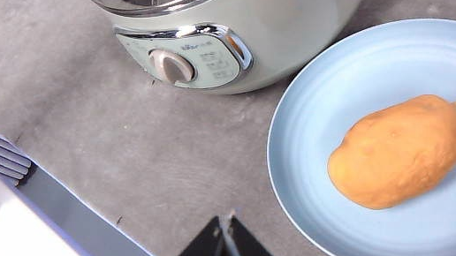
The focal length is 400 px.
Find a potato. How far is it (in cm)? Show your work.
Location: (399, 152)
Edges: (382, 110), (414, 197)
Size in the image = √((414 - 382)² + (197 - 110)²) = 93 px
True size ≈ 6.1 cm
Distance = focal length · true size / size in the image = 400 · 6.1 / 93 = 26.2 cm
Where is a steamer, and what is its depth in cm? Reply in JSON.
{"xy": [289, 11], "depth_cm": 29.4}
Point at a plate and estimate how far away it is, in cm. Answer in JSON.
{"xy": [307, 134], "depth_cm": 34.0}
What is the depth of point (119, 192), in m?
0.414
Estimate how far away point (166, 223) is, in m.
0.374
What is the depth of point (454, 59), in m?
0.310
